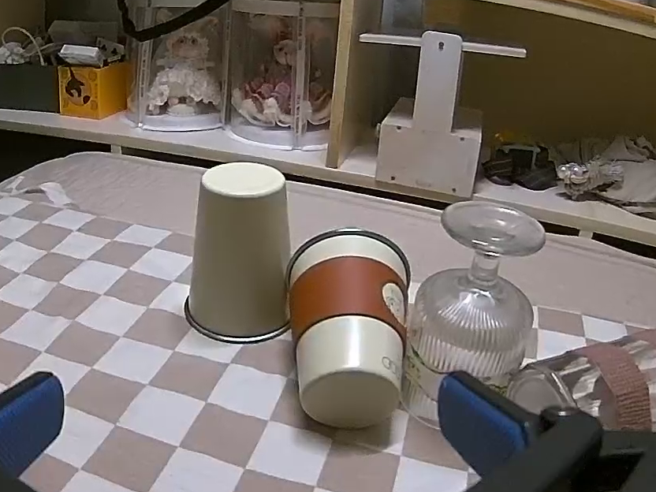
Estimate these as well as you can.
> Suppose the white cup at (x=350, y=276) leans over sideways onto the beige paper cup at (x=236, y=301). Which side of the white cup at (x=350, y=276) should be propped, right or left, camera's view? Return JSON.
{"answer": "left"}
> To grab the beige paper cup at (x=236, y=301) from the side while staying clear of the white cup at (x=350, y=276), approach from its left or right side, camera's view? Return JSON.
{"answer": "left"}
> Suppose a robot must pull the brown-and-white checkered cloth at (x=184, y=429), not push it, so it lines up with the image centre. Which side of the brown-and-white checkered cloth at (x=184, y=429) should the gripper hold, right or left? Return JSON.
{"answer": "right"}
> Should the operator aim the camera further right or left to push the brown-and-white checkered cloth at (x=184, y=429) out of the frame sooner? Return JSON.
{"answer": "right"}
